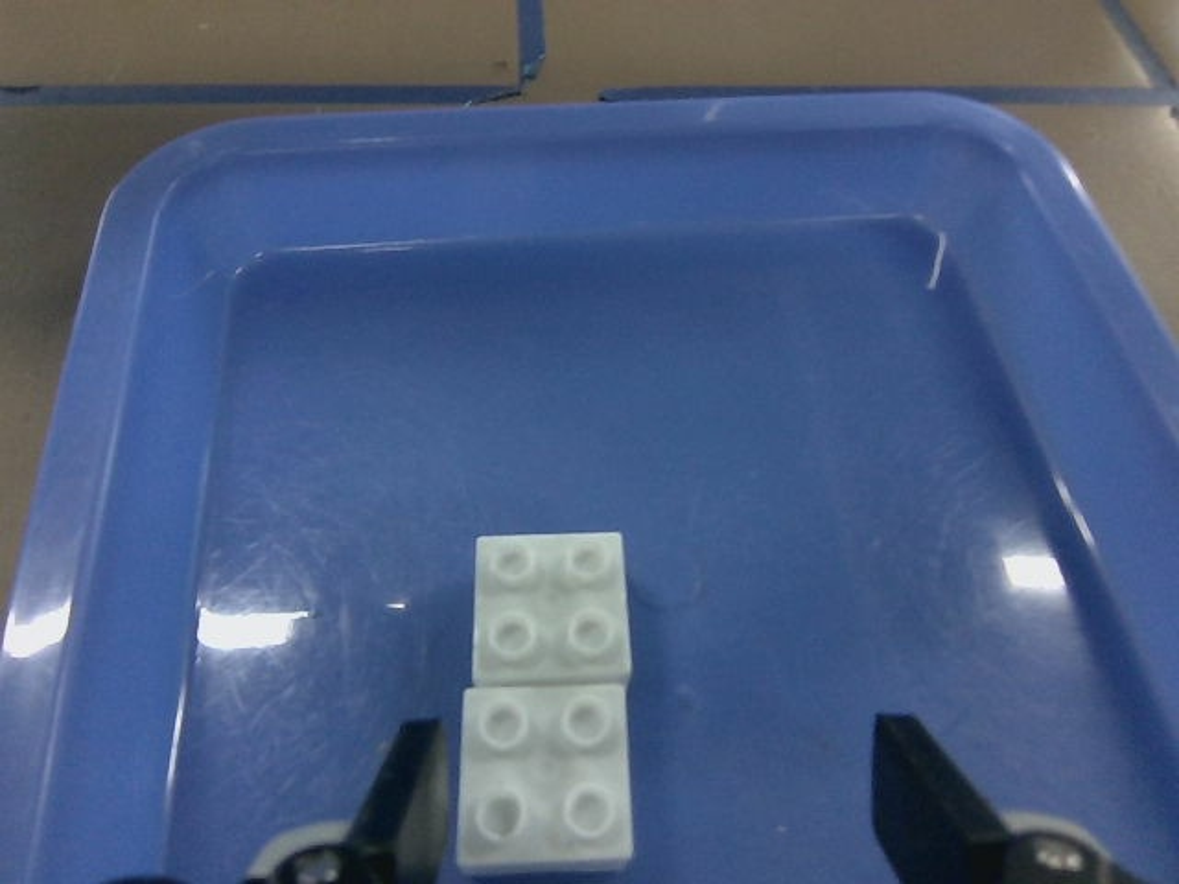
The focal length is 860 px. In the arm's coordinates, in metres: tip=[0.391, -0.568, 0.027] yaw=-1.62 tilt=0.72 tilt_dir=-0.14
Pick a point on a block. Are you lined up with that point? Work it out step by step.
Block: pixel (546, 759)
Going straight down, the gripper lands at: (641, 783)
Offset right in the image ≈ -0.020 m
Offset up in the image ≈ 0.000 m
Image right, in the arm's axes = (cos(yaw), sin(yaw)) = (cos(-1.62), sin(-1.62)) = (-0.049, -0.999)
Image up, in the arm's axes = (-sin(yaw), cos(yaw)) = (0.999, -0.049)
Move = offset right × image right + offset up × image up = -0.020 × (-0.049, -0.999) + 0.000 × (0.999, -0.049) = (0.001, 0.020) m
New position = tip + move = (0.391, -0.568) + (0.001, 0.020) = (0.392, -0.548) m
Distance to move = √(0.001² + 0.020²) = 0.02002 m
Lined up (within 0.02 m)? 0.02002 ≥ 0.02, so no
